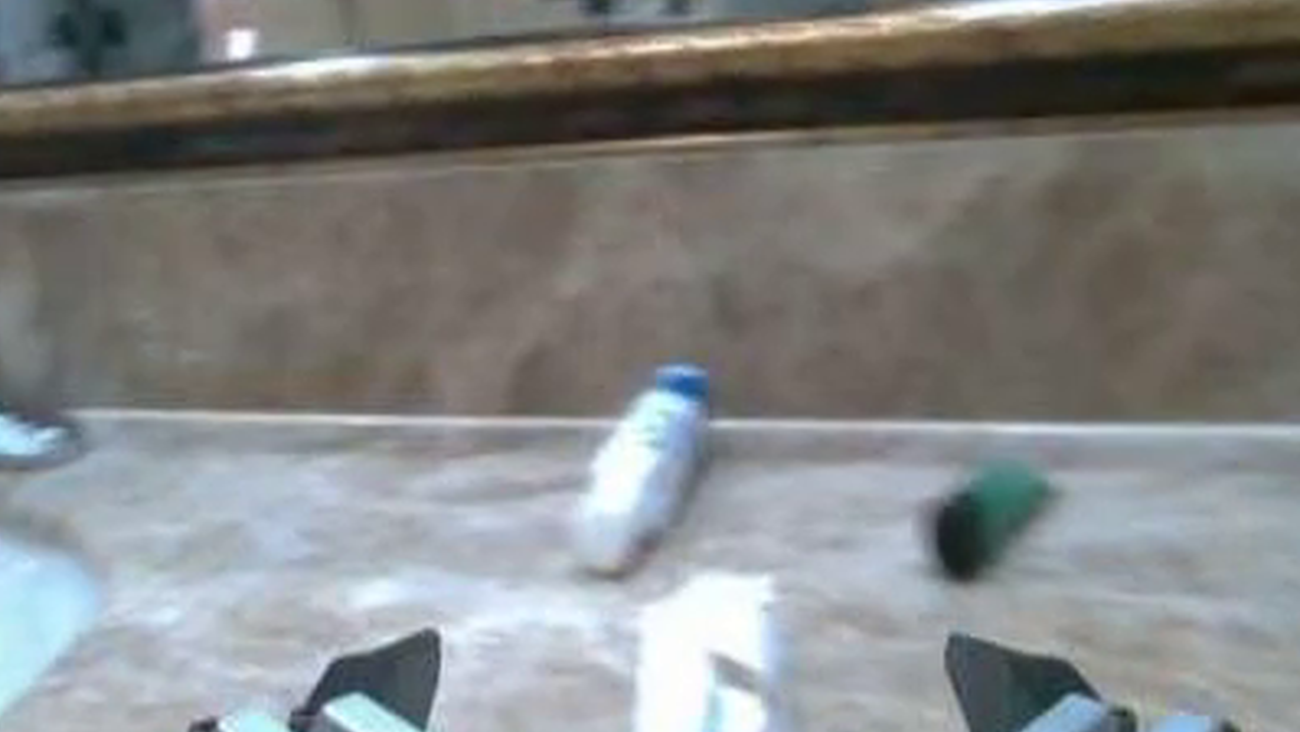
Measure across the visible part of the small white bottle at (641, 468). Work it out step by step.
Actual size: about 5.0 cm
Opposite edges: (602, 449), (687, 491)
Size in pixels = sqrt((687 - 602)^2 + (491 - 449)^2) = 95 px
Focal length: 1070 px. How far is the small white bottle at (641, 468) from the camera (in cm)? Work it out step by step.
Depth = focal length * actual size / size in pixels = 1070 * 5.0 / 95 = 56.3 cm
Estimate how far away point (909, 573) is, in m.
0.48
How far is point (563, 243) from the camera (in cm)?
65.5
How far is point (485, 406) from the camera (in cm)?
68.9
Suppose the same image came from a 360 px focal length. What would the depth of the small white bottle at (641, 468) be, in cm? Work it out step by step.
Depth = focal length * actual size / size in pixels = 360 * 5.0 / 95 = 18.9 cm
